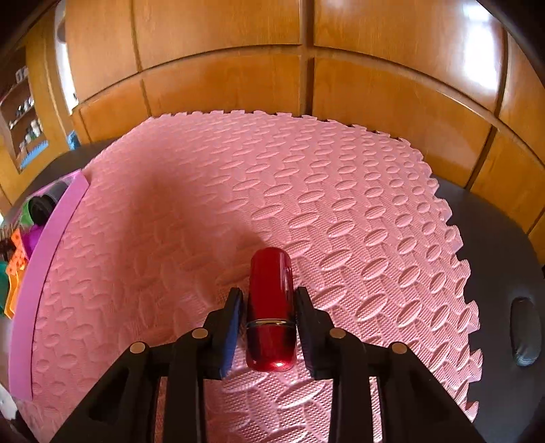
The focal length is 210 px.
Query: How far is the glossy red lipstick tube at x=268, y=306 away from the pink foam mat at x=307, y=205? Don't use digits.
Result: Eleven centimetres
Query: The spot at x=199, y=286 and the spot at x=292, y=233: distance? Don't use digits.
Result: Eight centimetres
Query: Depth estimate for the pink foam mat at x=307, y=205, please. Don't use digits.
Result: Eighteen centimetres
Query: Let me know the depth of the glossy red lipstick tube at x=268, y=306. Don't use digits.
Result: Ten centimetres
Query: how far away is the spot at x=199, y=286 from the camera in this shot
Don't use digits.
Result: Fourteen centimetres
